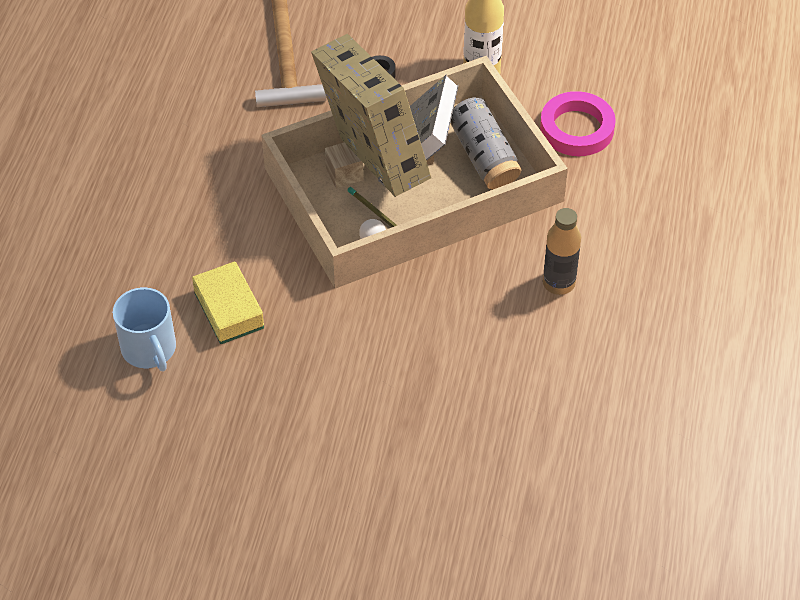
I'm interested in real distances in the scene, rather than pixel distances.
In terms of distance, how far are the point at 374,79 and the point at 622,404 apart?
572mm

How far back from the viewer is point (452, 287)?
2.551 meters

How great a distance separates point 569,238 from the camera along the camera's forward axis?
245.0 cm

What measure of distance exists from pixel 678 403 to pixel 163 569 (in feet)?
2.419

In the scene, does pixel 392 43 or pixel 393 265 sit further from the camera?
pixel 392 43

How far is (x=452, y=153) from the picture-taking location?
2.704m

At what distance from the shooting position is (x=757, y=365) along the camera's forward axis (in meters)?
2.465

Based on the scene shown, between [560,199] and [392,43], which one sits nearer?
[560,199]

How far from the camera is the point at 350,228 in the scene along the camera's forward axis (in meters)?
2.615

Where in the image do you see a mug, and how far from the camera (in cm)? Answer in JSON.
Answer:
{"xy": [144, 328], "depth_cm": 250.3}

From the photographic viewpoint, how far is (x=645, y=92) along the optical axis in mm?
2786

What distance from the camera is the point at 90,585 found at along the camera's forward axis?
226.0 centimetres

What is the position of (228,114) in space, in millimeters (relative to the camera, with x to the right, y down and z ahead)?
(-270, -292, 2760)

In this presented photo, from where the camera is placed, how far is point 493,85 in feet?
8.909

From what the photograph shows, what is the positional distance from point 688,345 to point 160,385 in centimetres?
74.6

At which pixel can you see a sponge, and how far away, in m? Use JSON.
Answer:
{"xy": [228, 302], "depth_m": 2.488}

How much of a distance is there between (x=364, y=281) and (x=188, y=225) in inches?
11.22

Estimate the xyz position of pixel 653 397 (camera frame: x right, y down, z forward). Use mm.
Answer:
(351, 135, 2433)
